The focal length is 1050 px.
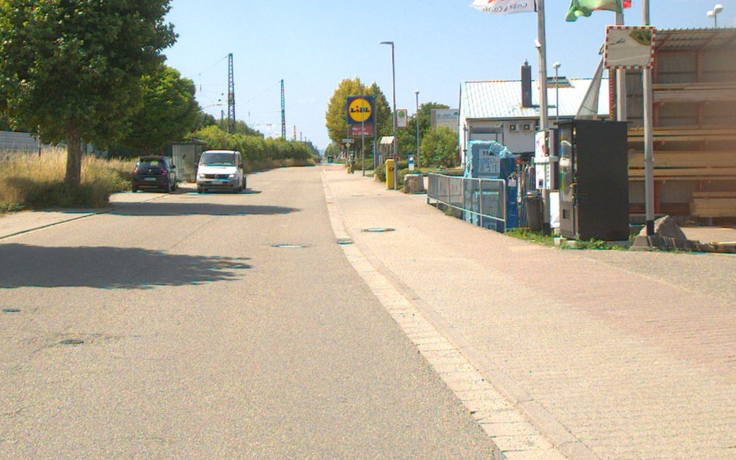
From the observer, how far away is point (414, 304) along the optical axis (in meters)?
11.6

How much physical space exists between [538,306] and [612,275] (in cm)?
263

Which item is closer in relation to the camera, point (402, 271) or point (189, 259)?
point (402, 271)

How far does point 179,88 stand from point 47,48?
19665 millimetres

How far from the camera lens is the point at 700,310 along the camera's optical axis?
33.2ft

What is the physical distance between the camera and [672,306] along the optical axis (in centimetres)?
1046

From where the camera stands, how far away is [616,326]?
31.5ft

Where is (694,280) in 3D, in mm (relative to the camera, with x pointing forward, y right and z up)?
(12360, 3762, -547)

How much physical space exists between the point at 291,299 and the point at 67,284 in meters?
3.26

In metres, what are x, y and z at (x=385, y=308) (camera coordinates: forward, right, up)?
(11.41, 0.19, -0.80)

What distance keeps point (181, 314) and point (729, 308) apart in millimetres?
5383

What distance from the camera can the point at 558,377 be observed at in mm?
7557

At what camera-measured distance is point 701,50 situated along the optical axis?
114ft

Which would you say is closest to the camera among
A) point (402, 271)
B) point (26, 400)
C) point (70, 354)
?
point (26, 400)

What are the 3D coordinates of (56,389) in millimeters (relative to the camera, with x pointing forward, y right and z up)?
(7114, -2129, -1039)

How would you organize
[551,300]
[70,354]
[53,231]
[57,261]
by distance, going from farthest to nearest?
1. [53,231]
2. [57,261]
3. [551,300]
4. [70,354]

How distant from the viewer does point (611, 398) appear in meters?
6.85

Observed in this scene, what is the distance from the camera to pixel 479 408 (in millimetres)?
6827

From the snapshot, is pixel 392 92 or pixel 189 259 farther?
pixel 392 92

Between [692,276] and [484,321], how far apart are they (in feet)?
12.5

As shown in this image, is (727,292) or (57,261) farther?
(57,261)

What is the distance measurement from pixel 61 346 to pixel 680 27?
1081 inches

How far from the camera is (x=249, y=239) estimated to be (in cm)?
2116
